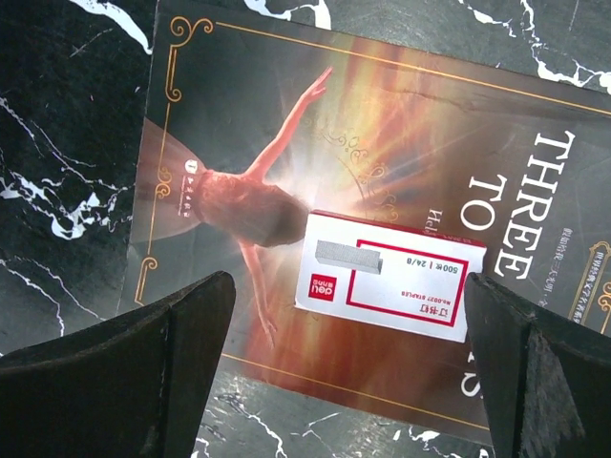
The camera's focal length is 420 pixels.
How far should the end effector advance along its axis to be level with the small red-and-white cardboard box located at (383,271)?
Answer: 1.1 cm.
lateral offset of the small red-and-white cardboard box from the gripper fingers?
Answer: Right: 1.4 cm.
